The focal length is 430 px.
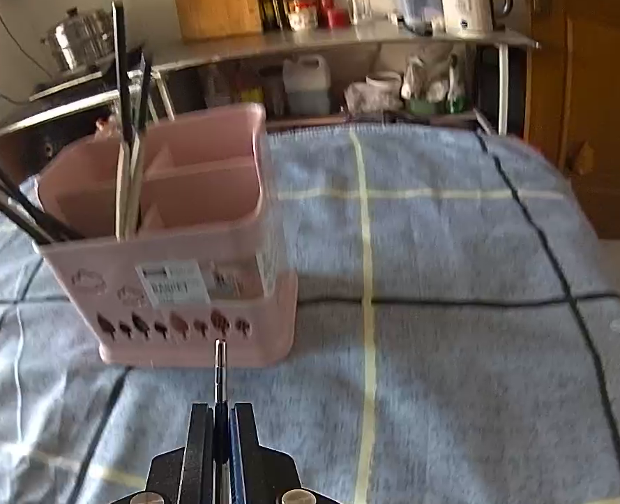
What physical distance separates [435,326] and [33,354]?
0.318 meters

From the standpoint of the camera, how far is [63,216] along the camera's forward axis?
0.852 feet

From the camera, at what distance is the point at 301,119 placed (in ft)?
5.013

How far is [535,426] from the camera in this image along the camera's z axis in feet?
0.707

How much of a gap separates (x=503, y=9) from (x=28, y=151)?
1736 mm

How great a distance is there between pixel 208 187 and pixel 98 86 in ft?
4.029

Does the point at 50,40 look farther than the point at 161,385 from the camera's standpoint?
Yes

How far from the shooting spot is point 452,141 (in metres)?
0.508

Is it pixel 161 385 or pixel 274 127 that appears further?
pixel 274 127

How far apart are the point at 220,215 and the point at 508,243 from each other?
24.6cm

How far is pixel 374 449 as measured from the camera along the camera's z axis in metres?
0.219

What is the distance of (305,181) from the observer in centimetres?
46.6

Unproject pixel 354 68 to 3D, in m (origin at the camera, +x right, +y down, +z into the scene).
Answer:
(0.196, -0.698, 1.533)

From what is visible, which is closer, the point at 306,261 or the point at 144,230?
the point at 144,230

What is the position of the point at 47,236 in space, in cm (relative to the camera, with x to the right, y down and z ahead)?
(-16.5, -1.4, 23.7)

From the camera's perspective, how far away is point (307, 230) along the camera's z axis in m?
0.391

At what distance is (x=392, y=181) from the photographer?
1.467ft

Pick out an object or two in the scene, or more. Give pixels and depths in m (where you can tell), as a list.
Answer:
- pink utensil basket (192, 260): 0.230 m
- thin metal chopstick (220, 365)
